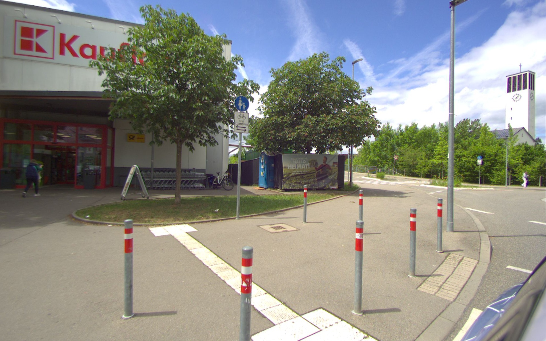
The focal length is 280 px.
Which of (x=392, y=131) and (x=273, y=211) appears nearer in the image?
(x=273, y=211)

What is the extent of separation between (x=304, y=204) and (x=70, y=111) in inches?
596

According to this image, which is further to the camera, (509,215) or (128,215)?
(509,215)

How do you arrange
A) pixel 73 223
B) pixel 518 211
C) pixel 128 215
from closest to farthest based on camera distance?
pixel 73 223
pixel 128 215
pixel 518 211

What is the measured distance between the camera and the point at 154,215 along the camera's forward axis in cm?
786

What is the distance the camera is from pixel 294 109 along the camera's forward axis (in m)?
18.6

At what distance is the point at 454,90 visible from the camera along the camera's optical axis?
631 centimetres

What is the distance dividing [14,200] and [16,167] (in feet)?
26.7

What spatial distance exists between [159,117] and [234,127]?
10.0 feet

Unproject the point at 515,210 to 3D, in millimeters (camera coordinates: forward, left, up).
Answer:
(10668, -9300, -1557)

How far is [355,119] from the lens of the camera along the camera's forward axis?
1363 cm

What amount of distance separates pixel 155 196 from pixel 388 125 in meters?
46.7

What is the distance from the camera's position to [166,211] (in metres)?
8.44

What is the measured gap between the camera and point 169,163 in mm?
19290

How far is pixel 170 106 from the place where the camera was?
28.9 ft

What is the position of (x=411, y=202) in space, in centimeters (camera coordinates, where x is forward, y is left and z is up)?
(1116, -563, -134)

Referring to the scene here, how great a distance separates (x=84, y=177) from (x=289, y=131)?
11.4 meters

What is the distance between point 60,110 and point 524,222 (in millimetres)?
21168

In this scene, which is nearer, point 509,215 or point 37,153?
point 509,215

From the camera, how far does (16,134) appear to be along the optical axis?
16.6 metres

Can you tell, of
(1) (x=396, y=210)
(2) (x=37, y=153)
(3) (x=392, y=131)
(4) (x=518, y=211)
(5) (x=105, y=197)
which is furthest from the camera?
(3) (x=392, y=131)

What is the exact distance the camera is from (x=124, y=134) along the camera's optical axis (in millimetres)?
18404

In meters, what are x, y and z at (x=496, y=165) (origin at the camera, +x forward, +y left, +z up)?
(31.94, -25.76, 0.19)
